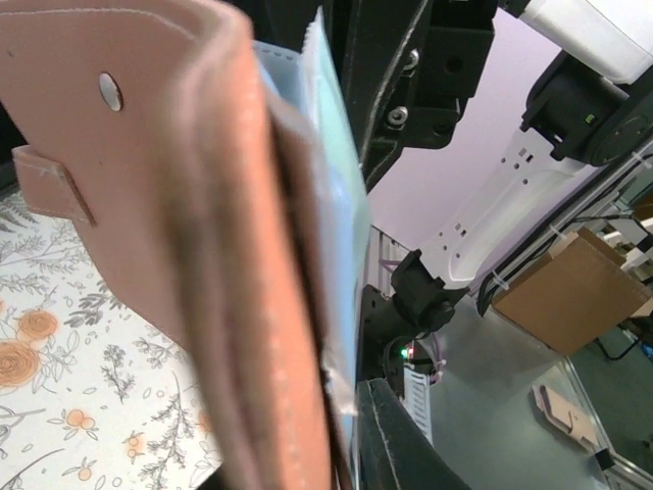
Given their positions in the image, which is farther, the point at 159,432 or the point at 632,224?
the point at 632,224

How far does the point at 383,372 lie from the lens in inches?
22.53

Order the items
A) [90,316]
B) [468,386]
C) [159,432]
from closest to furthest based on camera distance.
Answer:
[159,432] → [90,316] → [468,386]

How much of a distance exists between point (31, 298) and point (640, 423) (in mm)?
3784

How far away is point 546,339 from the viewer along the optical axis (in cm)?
97.5

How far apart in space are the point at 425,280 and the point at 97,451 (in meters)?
0.387

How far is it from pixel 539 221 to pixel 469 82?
0.772 metres

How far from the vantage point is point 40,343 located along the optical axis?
35.5 centimetres

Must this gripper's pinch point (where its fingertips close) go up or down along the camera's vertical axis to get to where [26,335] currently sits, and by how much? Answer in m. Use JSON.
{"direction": "down", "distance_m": 0.038}

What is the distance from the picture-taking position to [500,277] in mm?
895

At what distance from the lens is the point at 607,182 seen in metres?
0.770

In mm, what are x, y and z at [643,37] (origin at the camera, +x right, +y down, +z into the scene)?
(235, -154, 322)

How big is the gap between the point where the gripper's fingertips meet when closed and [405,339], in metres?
0.519

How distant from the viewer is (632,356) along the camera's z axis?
4.016 metres

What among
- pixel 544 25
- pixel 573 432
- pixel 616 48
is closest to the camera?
pixel 544 25

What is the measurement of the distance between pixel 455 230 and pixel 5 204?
476 mm

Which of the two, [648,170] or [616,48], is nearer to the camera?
[616,48]

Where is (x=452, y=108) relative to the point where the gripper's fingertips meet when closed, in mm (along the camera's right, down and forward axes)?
(46, -87, 74)

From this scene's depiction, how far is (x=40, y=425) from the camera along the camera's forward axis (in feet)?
1.032

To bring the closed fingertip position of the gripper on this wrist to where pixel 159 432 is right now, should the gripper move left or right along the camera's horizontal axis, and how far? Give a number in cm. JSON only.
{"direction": "left", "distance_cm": 13.9}

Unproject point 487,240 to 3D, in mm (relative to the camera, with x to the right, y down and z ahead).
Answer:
(184, -5, 503)

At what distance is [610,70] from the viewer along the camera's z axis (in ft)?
1.123

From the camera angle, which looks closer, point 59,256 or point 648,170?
point 59,256

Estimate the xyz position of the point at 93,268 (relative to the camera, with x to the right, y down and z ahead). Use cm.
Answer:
(-23.1, 2.4, 43.5)

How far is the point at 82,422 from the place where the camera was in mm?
333

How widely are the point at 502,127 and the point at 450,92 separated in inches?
26.44

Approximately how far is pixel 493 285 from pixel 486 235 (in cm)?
44.0
